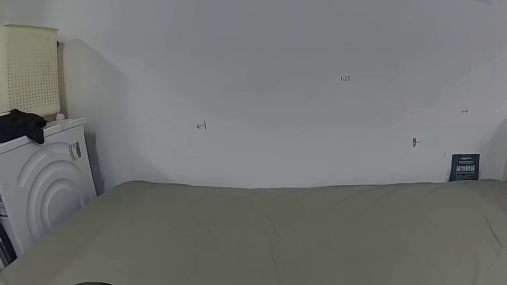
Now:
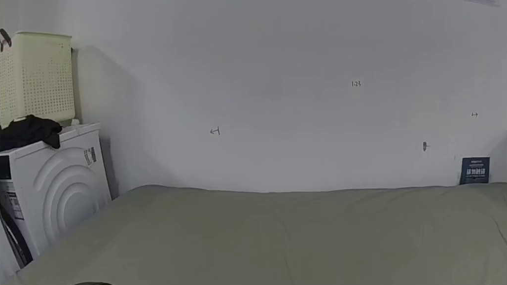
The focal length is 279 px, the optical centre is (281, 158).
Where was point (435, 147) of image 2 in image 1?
[424, 144]
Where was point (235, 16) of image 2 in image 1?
[224, 9]
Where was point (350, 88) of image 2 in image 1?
[340, 83]
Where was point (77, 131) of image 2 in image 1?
[62, 126]
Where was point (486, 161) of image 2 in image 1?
[475, 158]
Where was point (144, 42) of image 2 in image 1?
[131, 35]
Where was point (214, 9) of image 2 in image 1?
[202, 2]
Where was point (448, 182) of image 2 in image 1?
[437, 178]
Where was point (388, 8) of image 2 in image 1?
[379, 3]
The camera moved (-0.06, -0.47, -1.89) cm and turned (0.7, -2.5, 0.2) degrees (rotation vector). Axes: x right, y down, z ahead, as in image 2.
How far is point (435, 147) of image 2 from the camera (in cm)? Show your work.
In image 1: (424, 144)
Lens distortion: too large to triangulate
Depth ≈ 120.2 cm
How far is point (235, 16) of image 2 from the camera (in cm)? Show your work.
In image 1: (224, 9)
Lens distortion: too large to triangulate
Depth ≈ 113.1 cm
